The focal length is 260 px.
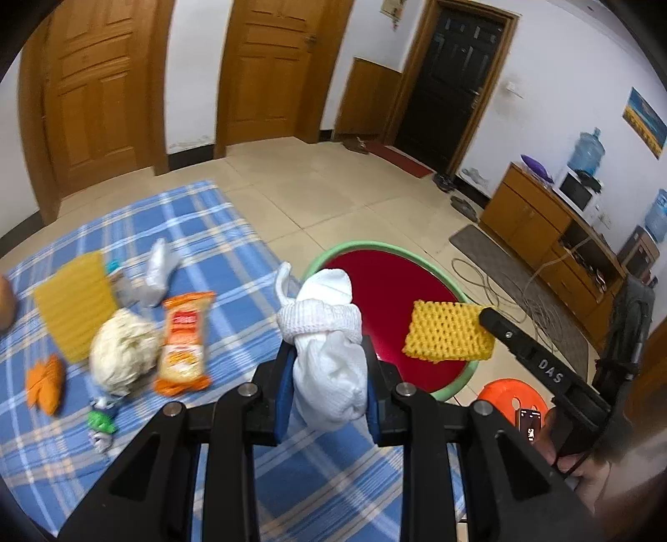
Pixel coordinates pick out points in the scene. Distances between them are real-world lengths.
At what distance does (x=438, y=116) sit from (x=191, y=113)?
7.389ft

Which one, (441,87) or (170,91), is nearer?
(170,91)

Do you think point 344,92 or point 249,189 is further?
point 344,92

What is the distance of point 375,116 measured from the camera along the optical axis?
228.8cm

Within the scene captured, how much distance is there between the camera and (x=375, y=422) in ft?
0.227

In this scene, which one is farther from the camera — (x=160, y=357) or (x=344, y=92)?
(x=344, y=92)

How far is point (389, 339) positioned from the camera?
50.0 centimetres

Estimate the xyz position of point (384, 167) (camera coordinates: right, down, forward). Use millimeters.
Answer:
(474, -937, 2057)

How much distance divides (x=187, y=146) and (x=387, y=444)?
185.5 centimetres

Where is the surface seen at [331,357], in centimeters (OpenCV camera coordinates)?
(0.0, 2.8, 8.6)

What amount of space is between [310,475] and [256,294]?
0.178 metres

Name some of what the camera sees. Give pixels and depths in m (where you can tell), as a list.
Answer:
- orange snack packet [184,342]: 0.179 m
- small green-and-white wrapper [100,423]
- yellow foam net sheet [75,304]
- crumpled white plastic bag [161,270]: 0.213 m
- blue plaid cloth [217,233]: 0.302 m

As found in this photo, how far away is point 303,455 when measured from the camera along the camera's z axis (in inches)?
6.36

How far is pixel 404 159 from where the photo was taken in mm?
2365

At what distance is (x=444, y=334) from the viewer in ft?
0.685

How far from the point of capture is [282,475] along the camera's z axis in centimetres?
14.6

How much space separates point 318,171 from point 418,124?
4.880 feet

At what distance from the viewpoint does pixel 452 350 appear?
0.199m
